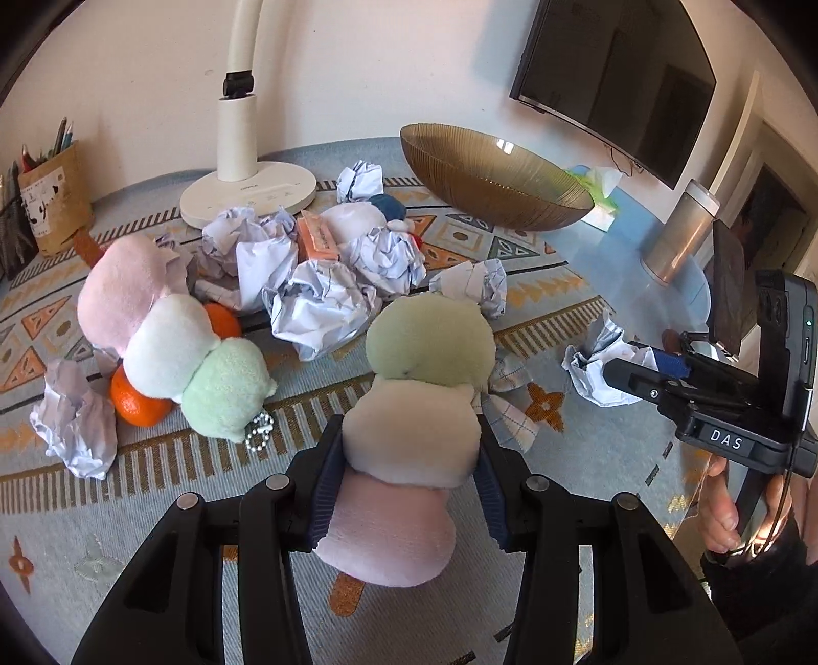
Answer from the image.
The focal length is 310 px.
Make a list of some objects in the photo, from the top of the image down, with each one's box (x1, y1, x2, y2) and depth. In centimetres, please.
white lamp: [180, 0, 316, 228], 28.3 cm
brown glass bowl: [400, 124, 594, 231], 44.1 cm
crumpled white paper: [337, 160, 383, 203], 28.3 cm
crumpled white paper: [194, 208, 298, 313], 15.8 cm
orange small box: [297, 210, 339, 261], 18.4 cm
crumpled white paper: [338, 228, 426, 298], 20.3 cm
crumpled white paper: [155, 234, 197, 294], 12.4 cm
crumpled white paper: [429, 259, 508, 319], 20.5 cm
crumpled white paper: [262, 260, 382, 361], 16.1 cm
orange fruit: [204, 302, 242, 340], 14.9 cm
crumpled white paper: [562, 309, 657, 407], 17.6 cm

